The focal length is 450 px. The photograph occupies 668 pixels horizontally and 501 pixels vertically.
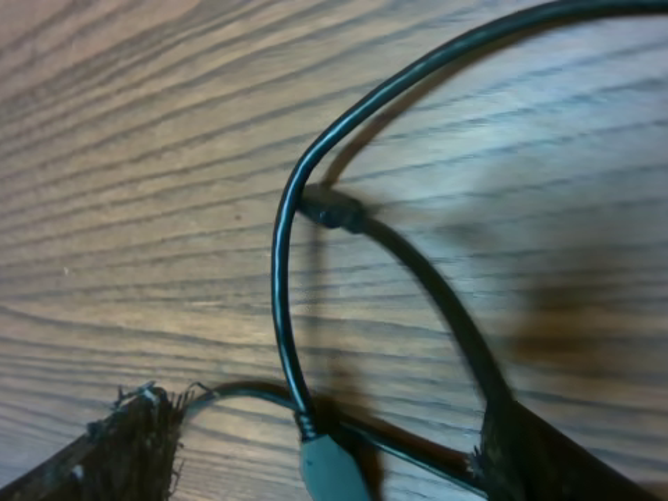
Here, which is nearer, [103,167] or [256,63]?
[256,63]

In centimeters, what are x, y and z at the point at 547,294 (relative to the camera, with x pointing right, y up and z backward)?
(5.4, -1.1, -11.3)

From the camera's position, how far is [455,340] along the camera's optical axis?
0.12 metres

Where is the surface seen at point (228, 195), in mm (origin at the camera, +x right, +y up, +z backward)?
(-34, 18, -147)

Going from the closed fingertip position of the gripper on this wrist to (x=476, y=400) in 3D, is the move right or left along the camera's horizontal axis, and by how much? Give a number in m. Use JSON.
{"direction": "right", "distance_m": 0.038}

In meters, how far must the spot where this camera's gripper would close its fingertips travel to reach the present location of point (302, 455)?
0.04

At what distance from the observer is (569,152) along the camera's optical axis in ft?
0.36

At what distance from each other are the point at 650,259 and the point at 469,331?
1.79 inches

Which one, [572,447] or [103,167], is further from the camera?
[103,167]

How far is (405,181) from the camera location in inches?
4.91

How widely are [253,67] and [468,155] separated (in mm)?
72

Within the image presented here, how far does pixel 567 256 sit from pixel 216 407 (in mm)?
119

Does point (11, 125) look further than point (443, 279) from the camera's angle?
Yes

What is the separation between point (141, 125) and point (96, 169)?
0.03m

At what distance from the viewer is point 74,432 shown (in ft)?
0.60

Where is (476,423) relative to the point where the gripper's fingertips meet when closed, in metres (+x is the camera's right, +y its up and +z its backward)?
(0.038, -0.012, -0.027)

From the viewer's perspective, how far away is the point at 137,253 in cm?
16.4

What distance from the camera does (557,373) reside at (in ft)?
0.37

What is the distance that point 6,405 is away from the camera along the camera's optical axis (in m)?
0.20

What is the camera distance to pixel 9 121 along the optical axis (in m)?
0.19

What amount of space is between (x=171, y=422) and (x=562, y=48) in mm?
122

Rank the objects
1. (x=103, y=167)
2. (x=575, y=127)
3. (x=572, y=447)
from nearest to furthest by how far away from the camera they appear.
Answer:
(x=572, y=447) < (x=575, y=127) < (x=103, y=167)

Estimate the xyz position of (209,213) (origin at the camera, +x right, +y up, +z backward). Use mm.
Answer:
(-41, 12, -150)

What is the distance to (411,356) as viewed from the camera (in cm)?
12.7

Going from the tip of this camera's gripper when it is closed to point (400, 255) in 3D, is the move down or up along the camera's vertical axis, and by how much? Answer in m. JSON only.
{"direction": "up", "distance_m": 0.033}

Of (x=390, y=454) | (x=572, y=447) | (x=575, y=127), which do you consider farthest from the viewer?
(x=390, y=454)
